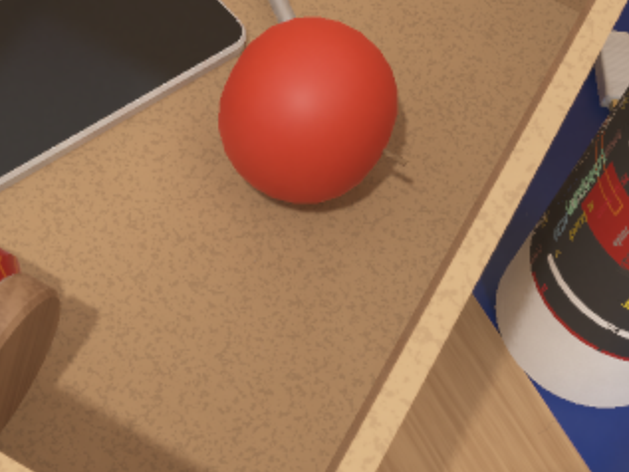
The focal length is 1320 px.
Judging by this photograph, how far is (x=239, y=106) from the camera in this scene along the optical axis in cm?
49.3

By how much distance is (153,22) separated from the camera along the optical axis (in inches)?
22.09

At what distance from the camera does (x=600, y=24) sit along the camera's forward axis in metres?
0.32

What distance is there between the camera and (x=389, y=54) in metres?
0.59

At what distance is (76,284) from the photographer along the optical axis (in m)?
0.50

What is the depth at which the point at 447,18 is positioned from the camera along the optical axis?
605 mm
